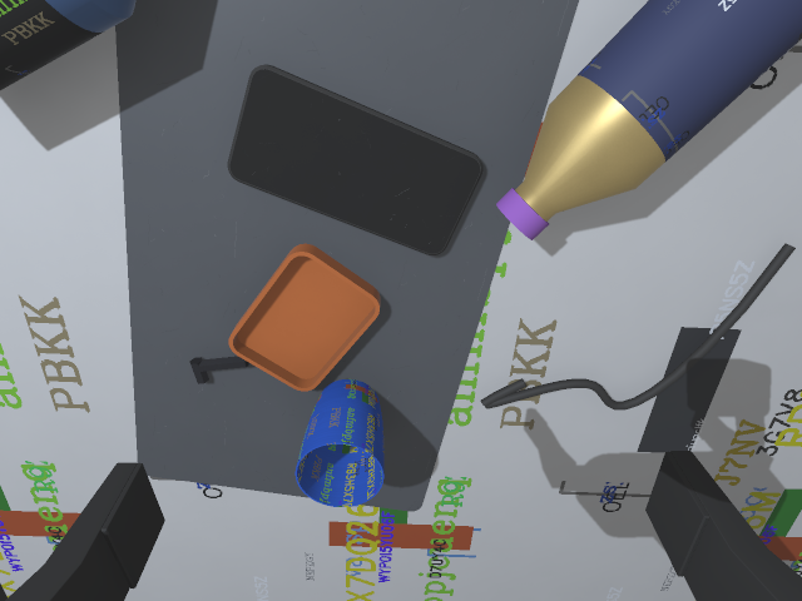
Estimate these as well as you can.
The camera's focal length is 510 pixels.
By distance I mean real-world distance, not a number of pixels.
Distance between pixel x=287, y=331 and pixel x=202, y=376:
2.9 inches
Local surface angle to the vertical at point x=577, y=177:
61 deg
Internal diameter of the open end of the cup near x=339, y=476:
2.2 inches
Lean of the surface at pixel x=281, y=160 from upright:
90 deg
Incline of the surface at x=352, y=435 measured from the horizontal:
89 deg
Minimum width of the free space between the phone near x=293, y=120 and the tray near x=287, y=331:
1.0 inches
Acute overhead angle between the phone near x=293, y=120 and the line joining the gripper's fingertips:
24 deg
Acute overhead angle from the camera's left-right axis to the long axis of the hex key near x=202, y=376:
7 deg
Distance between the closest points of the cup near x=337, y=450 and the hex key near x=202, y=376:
2.3 inches
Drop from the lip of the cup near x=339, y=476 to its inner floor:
2.8 inches
